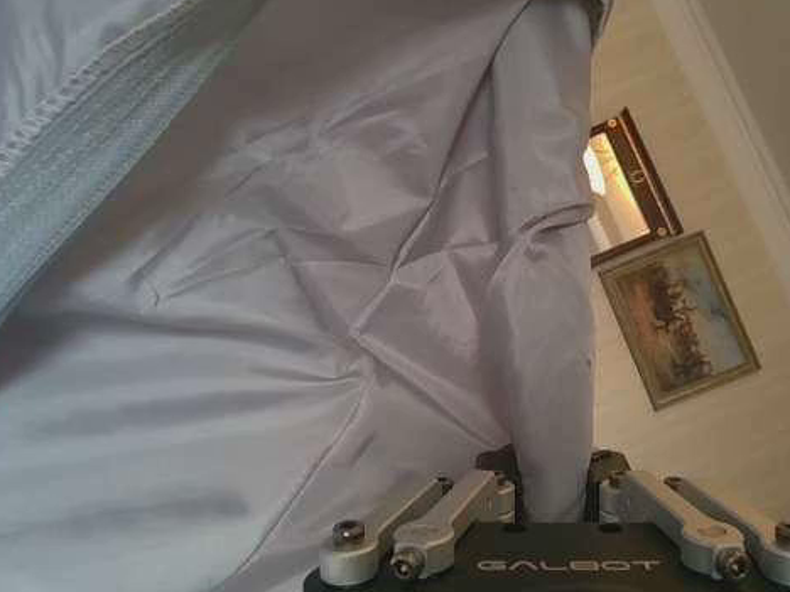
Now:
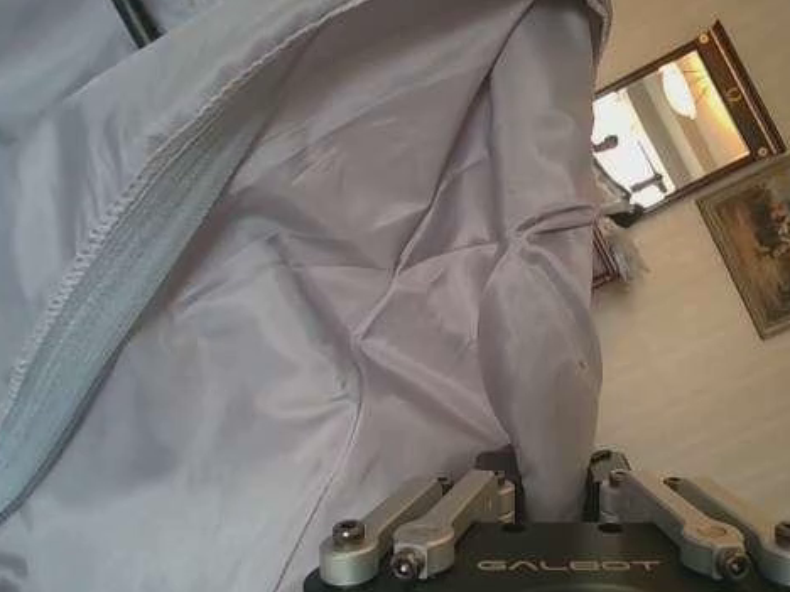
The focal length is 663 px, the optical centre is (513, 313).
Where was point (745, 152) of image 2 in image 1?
[646, 230]
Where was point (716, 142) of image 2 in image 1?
[622, 219]
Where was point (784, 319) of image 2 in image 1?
[676, 391]
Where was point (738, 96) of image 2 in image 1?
[641, 179]
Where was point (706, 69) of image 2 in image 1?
[614, 152]
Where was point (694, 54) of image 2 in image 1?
[603, 136]
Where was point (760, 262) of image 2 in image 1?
[656, 335]
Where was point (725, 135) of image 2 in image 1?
[629, 213]
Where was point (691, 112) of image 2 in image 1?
[600, 188]
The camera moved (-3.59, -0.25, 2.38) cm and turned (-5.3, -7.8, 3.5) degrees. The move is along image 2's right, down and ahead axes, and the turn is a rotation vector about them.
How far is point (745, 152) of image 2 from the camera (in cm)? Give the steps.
Same point in image 1: (646, 230)
Lens distortion: small
Without the rotation = (646, 230) rotated by (5.3, 7.8, -3.5) degrees = (739, 151)
Disparity in x = 739 − 745 = -6 px, too small to triangulate
Estimated depth ≈ 341.8 cm
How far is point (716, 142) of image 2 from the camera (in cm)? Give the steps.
Same point in image 1: (622, 219)
Lens distortion: small
Without the rotation = (622, 219) rotated by (5.3, 7.8, -3.5) degrees = (712, 142)
Disparity in x = 712 − 716 = -4 px, too small to triangulate
Estimated depth ≈ 343.8 cm
